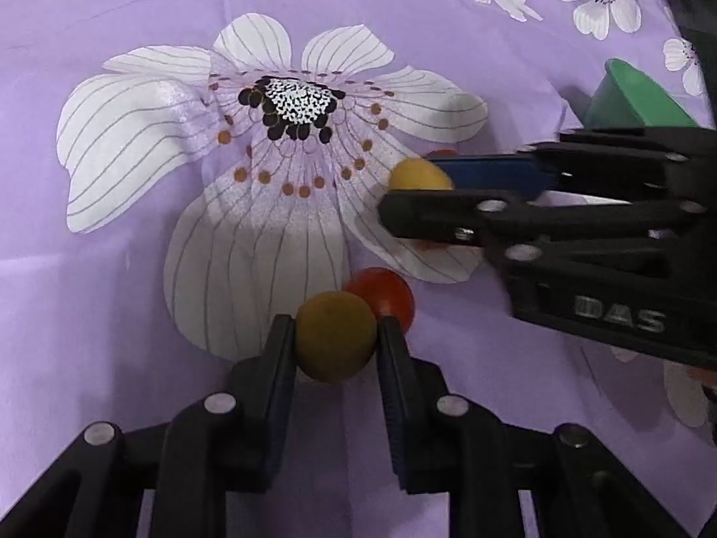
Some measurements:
Out of the small yellow-brown fruit at [334, 324] and the red tomato at [385, 291], the one further from the camera is the red tomato.
Measured from the camera, the purple flowered cloth at [31, 211] is fourteen centimetres away.
distance from the purple flowered cloth at [31, 211] to the small yellow-brown fruit at [334, 324] is roughly fourteen centimetres
The true width of the small yellow-brown fruit at [334, 324] is two centimetres.
